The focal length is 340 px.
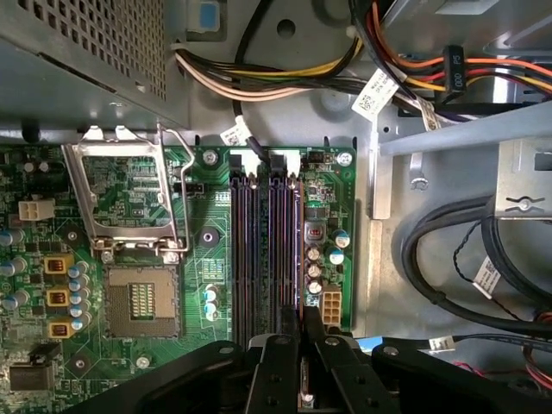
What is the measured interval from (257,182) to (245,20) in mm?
90

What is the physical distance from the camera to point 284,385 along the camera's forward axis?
3.30 inches

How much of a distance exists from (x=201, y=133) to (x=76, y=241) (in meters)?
0.091

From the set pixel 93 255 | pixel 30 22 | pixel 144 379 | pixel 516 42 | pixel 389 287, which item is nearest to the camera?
pixel 30 22

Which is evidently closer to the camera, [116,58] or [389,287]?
[116,58]

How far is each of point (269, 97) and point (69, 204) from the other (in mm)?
123

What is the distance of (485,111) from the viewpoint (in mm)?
168

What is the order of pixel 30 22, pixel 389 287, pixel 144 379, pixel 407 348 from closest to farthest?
pixel 30 22
pixel 144 379
pixel 407 348
pixel 389 287

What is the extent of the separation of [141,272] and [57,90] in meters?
0.114

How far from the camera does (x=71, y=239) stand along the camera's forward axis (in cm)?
18.6

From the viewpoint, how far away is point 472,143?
0.101 metres

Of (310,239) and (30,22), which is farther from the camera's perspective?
(310,239)

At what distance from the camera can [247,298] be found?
0.611ft

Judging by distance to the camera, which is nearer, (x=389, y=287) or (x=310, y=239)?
(x=310, y=239)

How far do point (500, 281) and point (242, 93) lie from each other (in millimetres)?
186

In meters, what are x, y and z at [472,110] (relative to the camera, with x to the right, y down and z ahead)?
(0.096, -0.049, 0.166)

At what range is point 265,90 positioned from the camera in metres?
0.180

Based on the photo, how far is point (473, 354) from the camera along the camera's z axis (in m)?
0.209

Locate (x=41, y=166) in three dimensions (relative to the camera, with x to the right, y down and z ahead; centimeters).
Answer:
(-11.8, -2.3, 17.0)

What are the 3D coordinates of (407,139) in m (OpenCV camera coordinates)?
(0.056, -0.031, 0.146)

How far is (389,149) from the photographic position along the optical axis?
0.169m

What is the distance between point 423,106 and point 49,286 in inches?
8.45

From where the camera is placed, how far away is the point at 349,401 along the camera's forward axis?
0.077 metres
